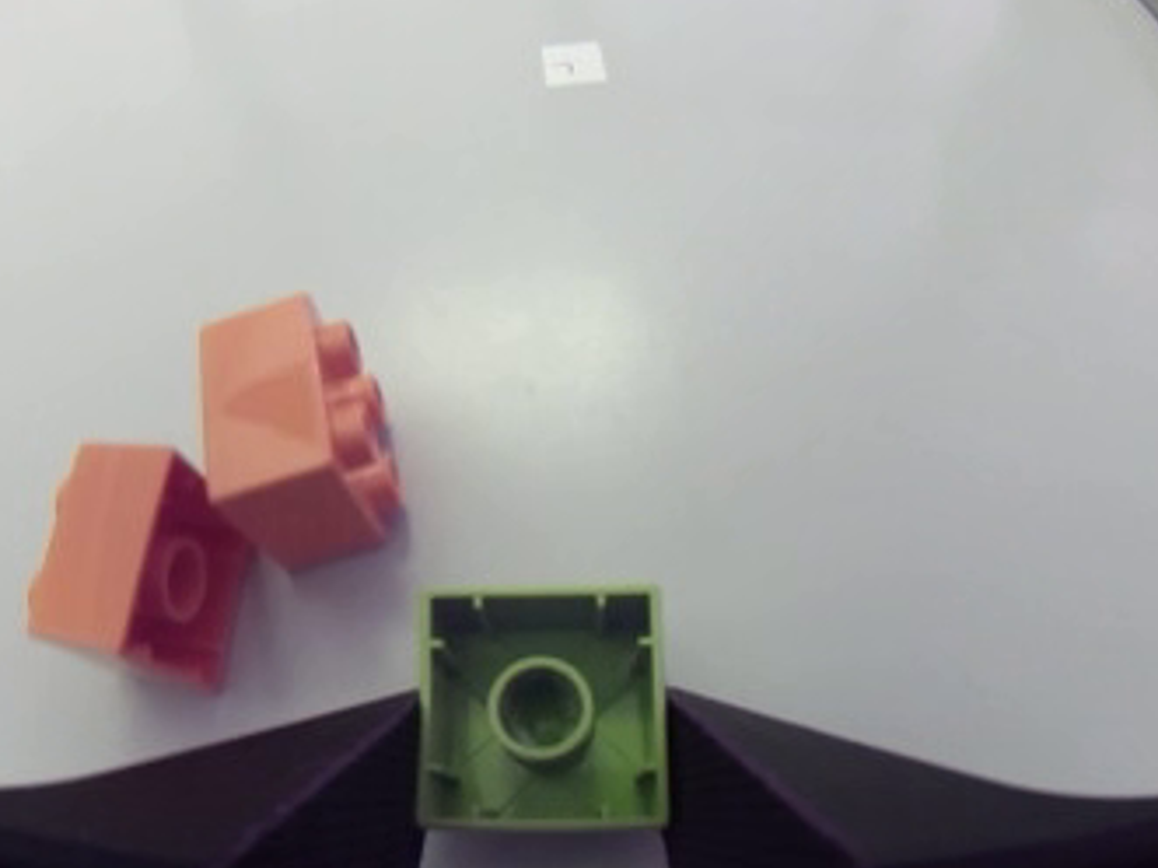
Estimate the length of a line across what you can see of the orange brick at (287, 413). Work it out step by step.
Actual span ~ 4.3 cm
Edge pixels: (266, 305), (318, 566)
Span in pixels = sqrt((318 - 266)**2 + (566 - 305)**2) = 266 px
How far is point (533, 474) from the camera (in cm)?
13.5
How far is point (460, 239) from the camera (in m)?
0.158
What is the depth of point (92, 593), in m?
0.099
